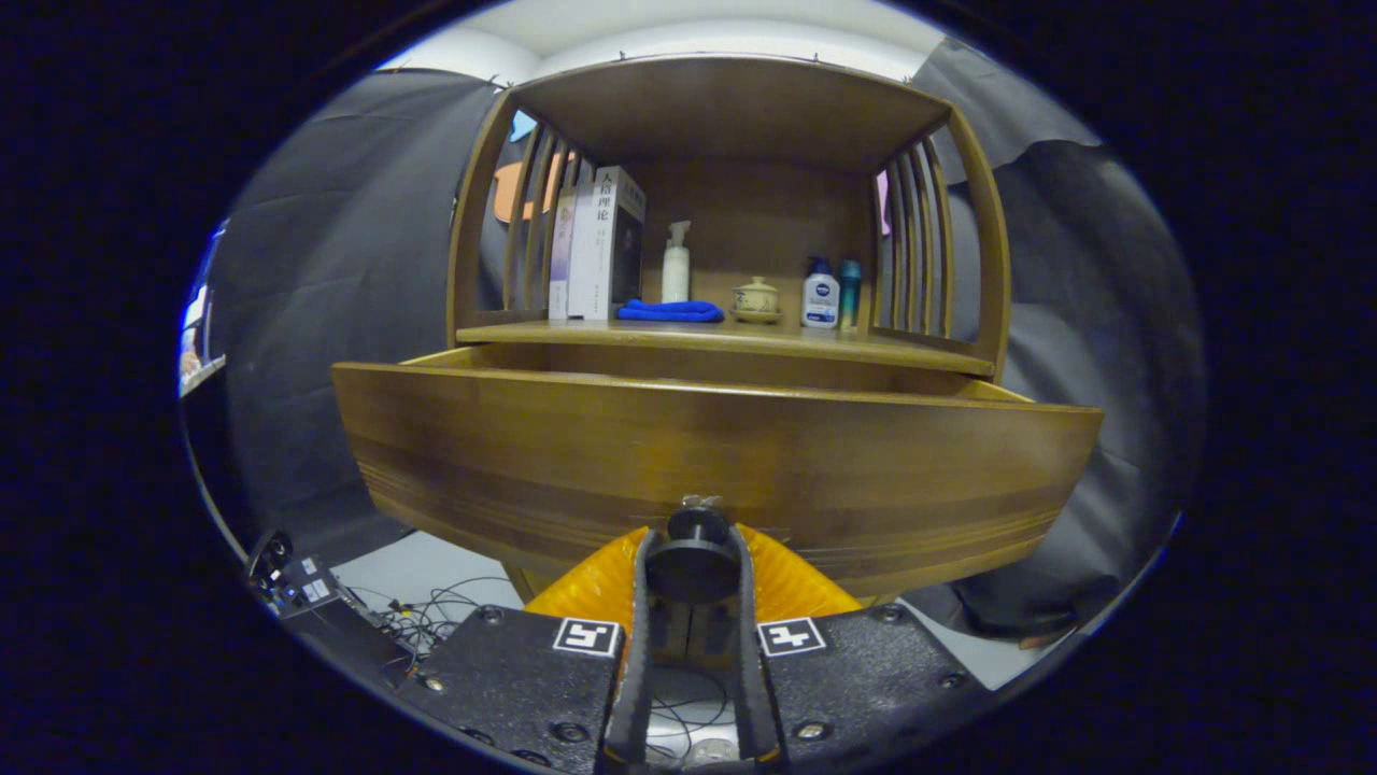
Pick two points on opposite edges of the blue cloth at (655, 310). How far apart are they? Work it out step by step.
Actual size ≈ 14.1 cm
Edges: (620, 309), (722, 312)
Size in pixels = √((722 − 620)² + (312 − 309)²) = 102 px
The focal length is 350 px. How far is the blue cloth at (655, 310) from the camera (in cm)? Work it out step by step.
Distance from the camera = focal length × actual size ÷ size in pixels = 350 × 14.1 ÷ 102 = 48.4 cm
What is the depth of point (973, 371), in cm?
24.2
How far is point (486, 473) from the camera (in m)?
0.147
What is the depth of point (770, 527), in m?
0.144
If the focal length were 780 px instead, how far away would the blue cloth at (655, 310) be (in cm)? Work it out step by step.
Distance from the camera = focal length × actual size ÷ size in pixels = 780 × 14.1 ÷ 102 = 107.8 cm
